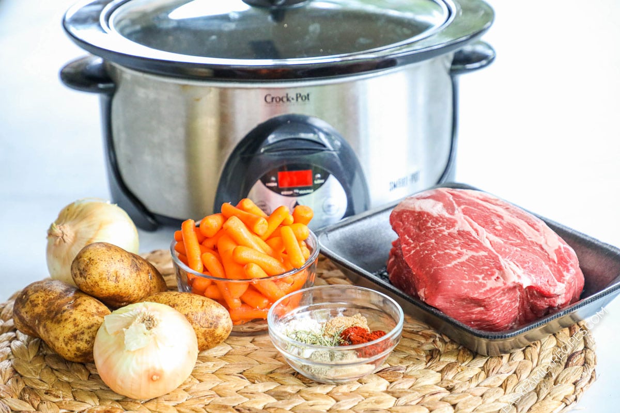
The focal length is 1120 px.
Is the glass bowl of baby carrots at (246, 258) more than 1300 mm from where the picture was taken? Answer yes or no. No.
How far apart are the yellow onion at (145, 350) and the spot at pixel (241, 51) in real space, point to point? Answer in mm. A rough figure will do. 351 mm.
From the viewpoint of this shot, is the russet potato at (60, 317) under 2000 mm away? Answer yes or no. Yes.
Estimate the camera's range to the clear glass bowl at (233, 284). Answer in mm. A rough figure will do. 992 mm.
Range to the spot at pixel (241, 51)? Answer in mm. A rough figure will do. 1116 mm.
